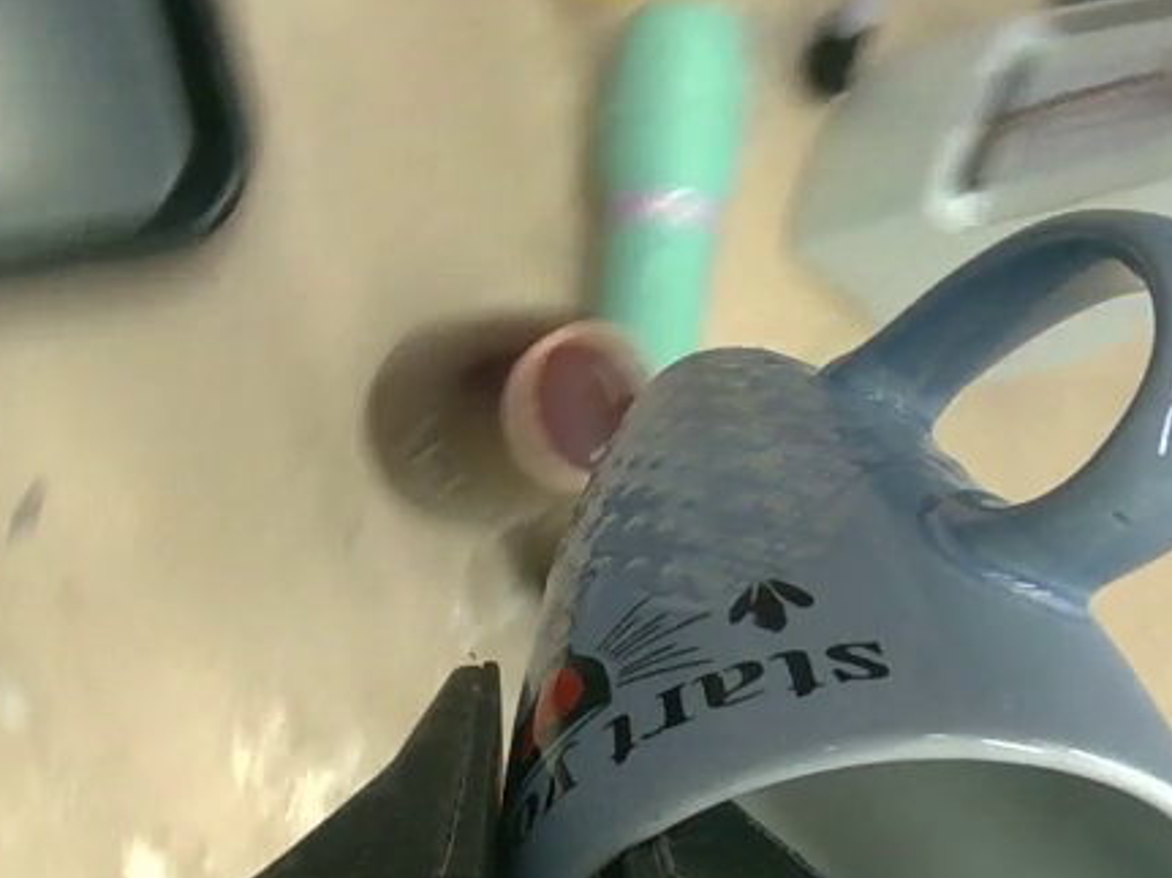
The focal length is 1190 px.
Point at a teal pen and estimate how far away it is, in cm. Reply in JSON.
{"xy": [678, 77], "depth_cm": 35.5}
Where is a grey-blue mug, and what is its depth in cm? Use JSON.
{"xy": [830, 661], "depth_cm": 9.6}
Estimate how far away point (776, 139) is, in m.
0.422
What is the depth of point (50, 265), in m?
0.306
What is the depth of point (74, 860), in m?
0.329
